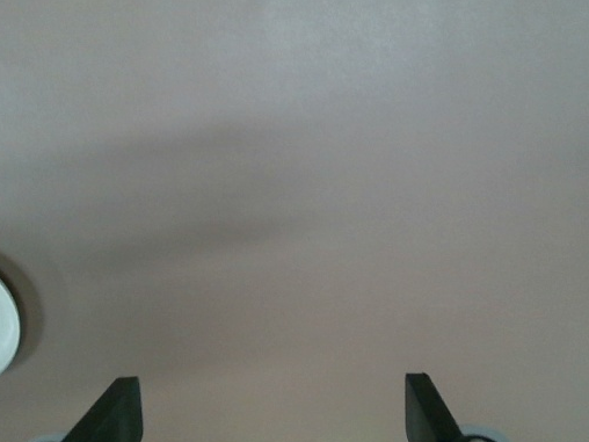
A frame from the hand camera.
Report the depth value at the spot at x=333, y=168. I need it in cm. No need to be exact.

55 centimetres

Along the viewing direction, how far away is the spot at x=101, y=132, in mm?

529 millimetres

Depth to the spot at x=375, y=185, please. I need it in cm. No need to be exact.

56 centimetres

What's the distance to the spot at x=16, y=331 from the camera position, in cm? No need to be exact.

58 centimetres

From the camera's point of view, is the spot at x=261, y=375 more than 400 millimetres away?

yes

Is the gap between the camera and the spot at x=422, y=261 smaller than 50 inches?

yes

